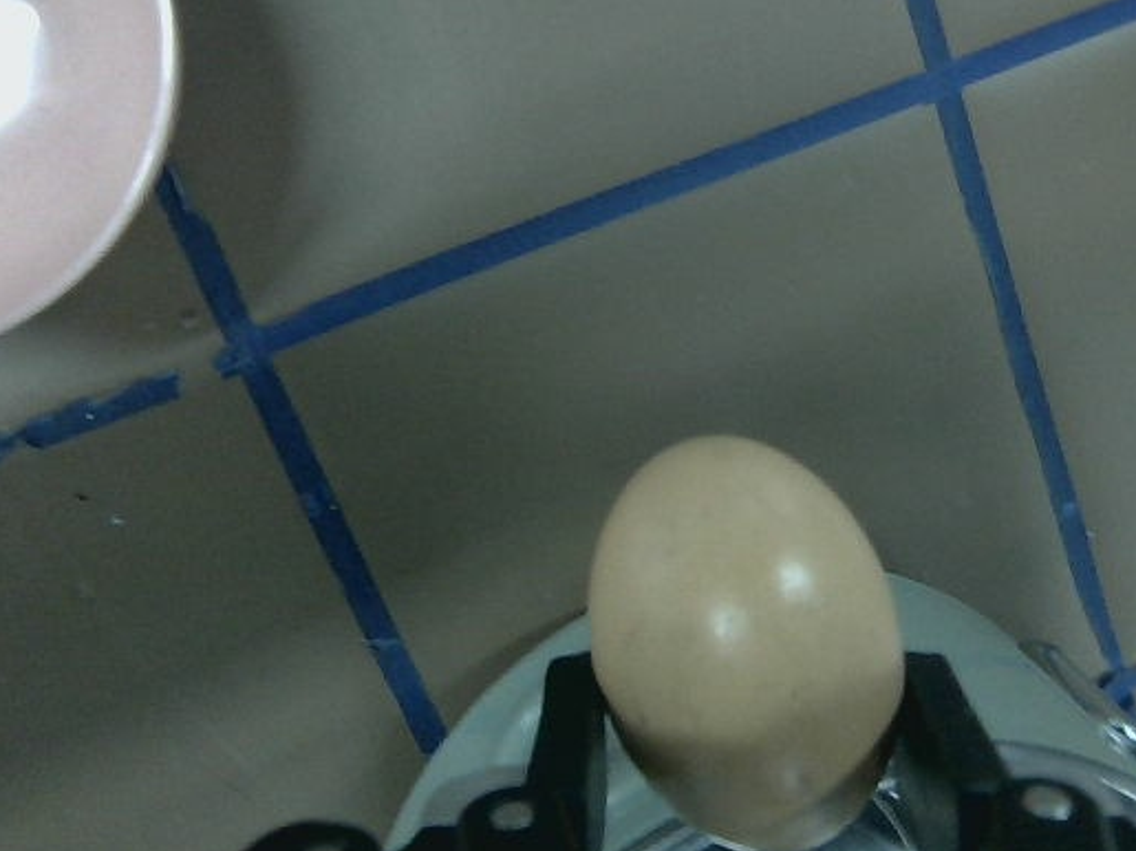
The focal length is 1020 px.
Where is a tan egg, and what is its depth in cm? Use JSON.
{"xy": [746, 642], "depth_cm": 14.2}
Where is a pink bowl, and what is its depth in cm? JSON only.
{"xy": [67, 31], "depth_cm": 27.0}
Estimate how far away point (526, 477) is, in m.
0.333
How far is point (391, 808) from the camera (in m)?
0.337
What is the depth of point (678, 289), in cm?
33.5
